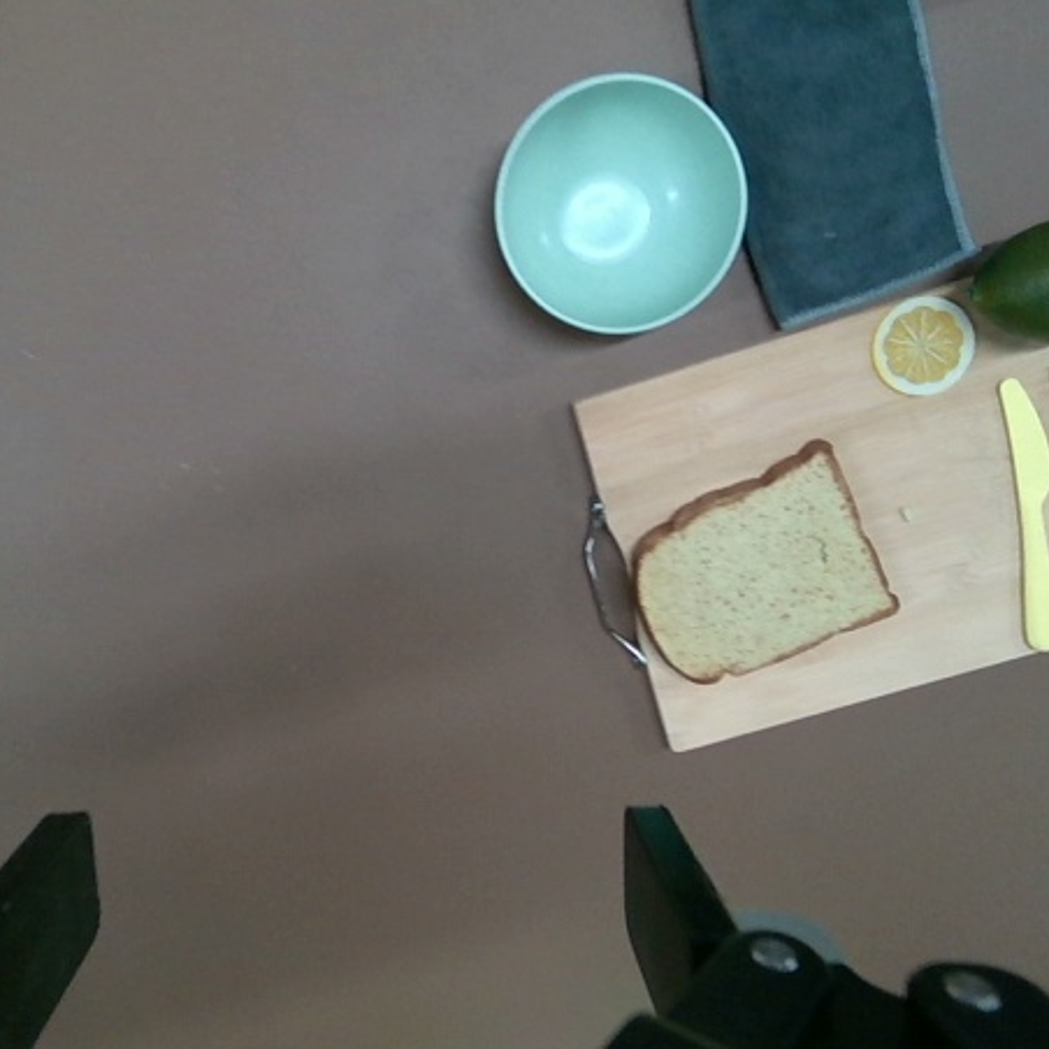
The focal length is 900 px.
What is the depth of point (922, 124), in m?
0.512
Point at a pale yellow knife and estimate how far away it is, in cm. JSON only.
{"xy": [1026, 435], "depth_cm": 53.5}
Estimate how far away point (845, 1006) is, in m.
0.099
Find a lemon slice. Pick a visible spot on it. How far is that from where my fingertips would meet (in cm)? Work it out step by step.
Where the fingertips would meet: at (361, 822), depth ≈ 16.4 cm
Lemon slice: at (922, 346), depth ≈ 52.5 cm
Forward = object depth - fingertip depth = 52.5 - 16.4 = 36.1 cm
Right of the fingertips ≈ 30.6 cm
Down from the fingertips ≈ -14.7 cm
Distance = √(forward² + right² + down²) = √(36.1² + 30.6² + (-14.7)²) = 49.6 cm
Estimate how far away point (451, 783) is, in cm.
59.5
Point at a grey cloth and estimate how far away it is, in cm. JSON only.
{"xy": [811, 33], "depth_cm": 50.3}
